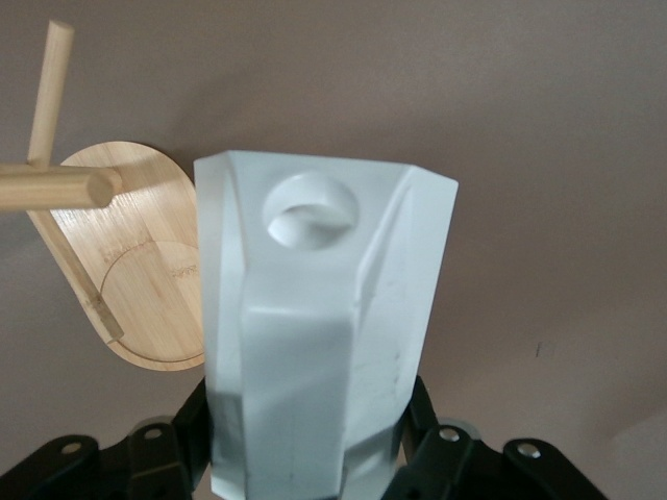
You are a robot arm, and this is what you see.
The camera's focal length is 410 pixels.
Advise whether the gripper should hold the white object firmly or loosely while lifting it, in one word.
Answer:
Firmly
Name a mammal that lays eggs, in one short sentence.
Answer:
The echidna is a mammal that lays eggs.
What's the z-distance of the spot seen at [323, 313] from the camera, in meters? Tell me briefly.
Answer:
Around 0.089 m.
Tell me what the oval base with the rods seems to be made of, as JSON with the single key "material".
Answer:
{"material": "wood"}
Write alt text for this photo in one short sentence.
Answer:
A black gripper holds a white, angular object beside a wooden stand with an oval base.
